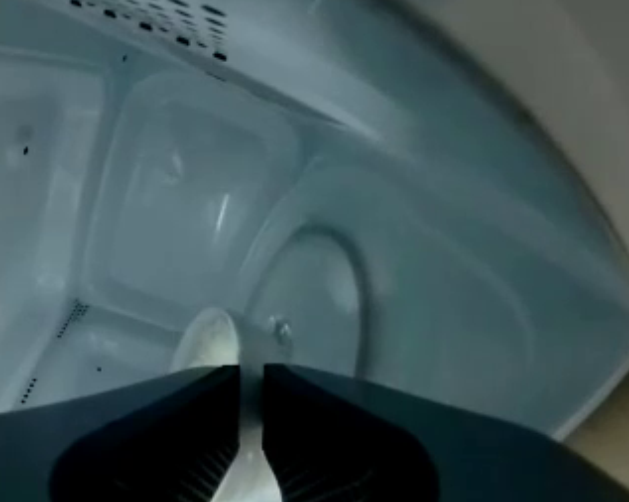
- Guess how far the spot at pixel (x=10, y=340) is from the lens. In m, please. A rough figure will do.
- 0.17 m
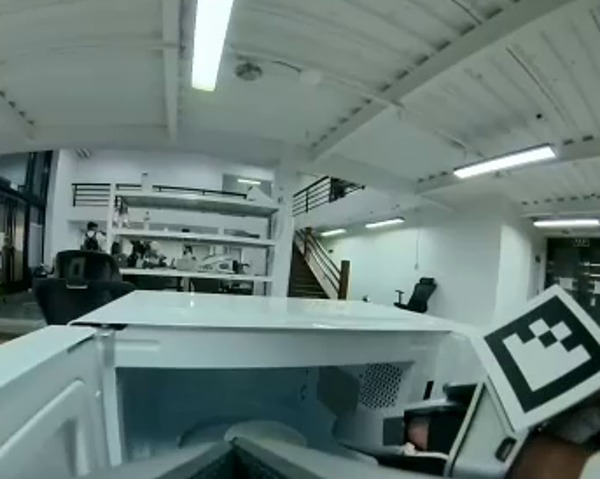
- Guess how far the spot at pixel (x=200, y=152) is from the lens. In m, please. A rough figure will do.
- 3.38 m
